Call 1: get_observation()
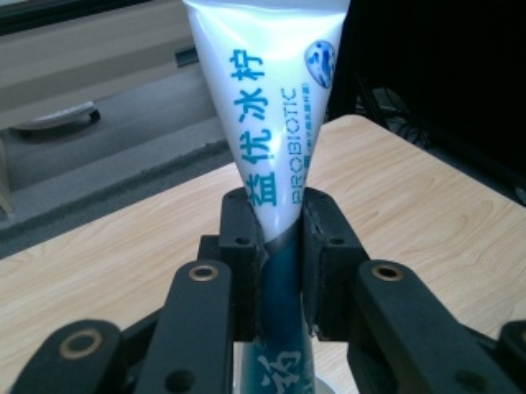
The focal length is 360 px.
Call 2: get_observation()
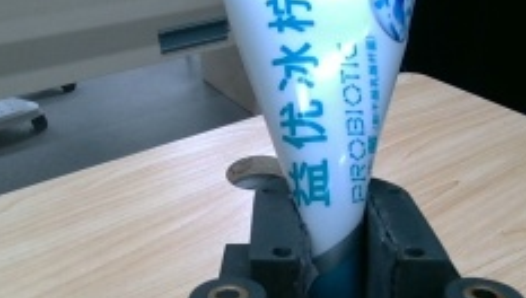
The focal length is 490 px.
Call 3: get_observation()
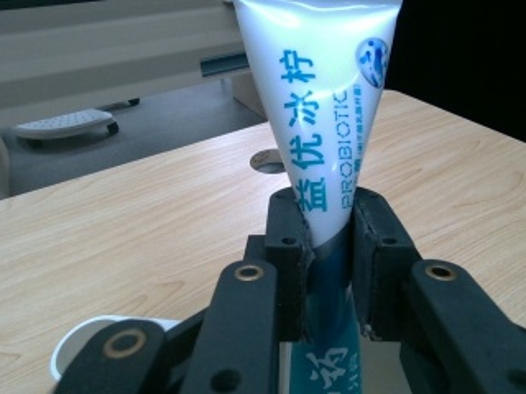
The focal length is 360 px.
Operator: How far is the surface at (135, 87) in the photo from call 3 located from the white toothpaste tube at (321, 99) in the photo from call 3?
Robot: ~52 inches
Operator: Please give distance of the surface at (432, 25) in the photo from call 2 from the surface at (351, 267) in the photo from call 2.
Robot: They're about 46 inches apart.
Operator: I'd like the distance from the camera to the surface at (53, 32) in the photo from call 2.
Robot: About 49 inches.
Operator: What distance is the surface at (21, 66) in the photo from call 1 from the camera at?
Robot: 42 inches.
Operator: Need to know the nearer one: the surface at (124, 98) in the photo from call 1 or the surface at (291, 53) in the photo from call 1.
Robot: The closer one is the surface at (291, 53) in the photo from call 1.
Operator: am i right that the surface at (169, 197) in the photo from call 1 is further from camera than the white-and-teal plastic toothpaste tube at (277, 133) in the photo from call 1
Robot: yes
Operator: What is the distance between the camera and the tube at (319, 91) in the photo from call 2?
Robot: I'd estimate 3 inches.
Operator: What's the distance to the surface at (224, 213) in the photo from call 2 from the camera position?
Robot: It's about 13 inches away.
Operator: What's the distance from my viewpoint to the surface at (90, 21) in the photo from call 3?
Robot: 44 inches.
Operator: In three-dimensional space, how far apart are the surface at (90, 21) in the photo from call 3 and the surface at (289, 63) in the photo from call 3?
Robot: It's about 50 inches.
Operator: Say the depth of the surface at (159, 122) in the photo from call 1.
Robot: The depth is 67 inches.
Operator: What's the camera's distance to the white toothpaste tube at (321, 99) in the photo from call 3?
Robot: I'd say 3 inches.
